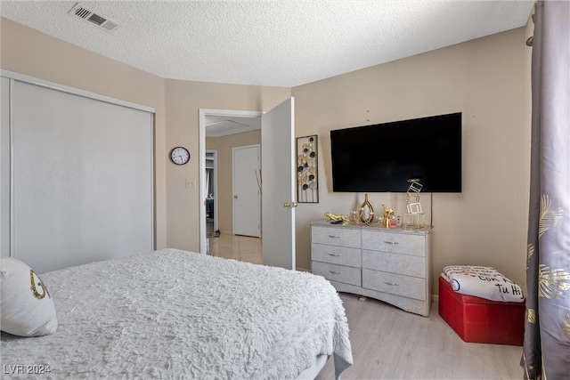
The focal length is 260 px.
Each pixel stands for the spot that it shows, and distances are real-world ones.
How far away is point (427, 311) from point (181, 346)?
218cm

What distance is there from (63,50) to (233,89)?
1643mm

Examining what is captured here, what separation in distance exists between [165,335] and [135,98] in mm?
2803

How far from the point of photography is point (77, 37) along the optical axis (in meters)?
2.28

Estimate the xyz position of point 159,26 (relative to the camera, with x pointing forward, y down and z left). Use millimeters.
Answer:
(2115, -1323, 1010)

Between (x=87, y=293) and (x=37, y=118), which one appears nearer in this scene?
(x=87, y=293)

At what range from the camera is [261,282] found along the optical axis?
130cm

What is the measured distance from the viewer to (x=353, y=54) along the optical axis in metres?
2.58

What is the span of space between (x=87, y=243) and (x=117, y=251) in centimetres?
30

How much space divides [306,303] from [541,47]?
1683 mm

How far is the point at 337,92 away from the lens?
3113mm

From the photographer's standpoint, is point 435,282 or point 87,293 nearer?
point 87,293

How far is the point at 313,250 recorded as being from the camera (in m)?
2.84

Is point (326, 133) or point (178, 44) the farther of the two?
point (326, 133)

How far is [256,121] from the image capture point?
5000 mm

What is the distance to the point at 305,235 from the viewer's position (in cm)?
339

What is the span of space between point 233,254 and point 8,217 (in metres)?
2.83

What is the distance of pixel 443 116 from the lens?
2.34 meters

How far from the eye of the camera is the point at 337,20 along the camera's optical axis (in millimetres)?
2018

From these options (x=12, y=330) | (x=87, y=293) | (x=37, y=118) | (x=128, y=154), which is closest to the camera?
(x=12, y=330)

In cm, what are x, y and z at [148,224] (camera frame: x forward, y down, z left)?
(299, 40, 156)

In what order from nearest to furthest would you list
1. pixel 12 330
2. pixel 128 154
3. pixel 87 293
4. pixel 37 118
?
pixel 12 330 → pixel 87 293 → pixel 37 118 → pixel 128 154

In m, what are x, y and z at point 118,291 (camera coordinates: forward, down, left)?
(1.19, 0.46, 0.75)
